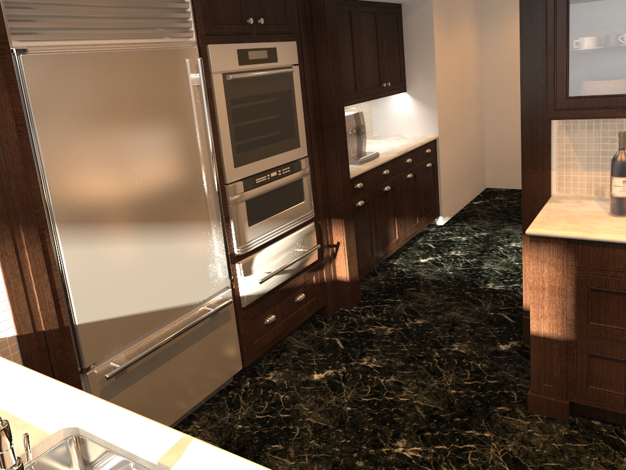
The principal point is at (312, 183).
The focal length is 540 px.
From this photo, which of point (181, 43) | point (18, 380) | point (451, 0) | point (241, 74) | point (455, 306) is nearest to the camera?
point (18, 380)

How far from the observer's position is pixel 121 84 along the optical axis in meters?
2.24

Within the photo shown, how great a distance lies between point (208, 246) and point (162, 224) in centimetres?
33

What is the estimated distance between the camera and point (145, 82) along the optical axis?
92.4 inches

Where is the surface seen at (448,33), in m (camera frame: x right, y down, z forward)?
(1.34, -1.48, 5.32)

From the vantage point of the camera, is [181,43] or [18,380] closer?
[18,380]

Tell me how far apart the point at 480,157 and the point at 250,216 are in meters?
4.21

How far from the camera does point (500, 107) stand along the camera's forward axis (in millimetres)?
6346

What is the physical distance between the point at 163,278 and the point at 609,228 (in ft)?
6.42

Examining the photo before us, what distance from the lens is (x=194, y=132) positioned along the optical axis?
2.60 m

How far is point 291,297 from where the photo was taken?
11.0 ft

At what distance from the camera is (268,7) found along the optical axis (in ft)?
9.98

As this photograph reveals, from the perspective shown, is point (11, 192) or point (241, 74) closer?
point (11, 192)

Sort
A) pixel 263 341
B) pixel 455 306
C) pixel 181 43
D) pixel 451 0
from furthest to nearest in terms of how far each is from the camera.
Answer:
pixel 451 0, pixel 455 306, pixel 263 341, pixel 181 43

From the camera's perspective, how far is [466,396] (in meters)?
2.71

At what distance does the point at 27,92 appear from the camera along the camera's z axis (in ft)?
6.31

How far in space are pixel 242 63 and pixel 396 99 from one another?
279cm

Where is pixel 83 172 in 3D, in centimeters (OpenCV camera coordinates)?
(-90, -5, 212)

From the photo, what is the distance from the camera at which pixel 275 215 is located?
10.2 ft

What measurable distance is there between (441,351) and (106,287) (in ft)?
6.32

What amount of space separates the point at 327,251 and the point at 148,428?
2443 mm

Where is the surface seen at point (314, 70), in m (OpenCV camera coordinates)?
(0.01, -0.72, 3.44)

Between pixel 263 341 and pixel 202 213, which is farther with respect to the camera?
pixel 263 341
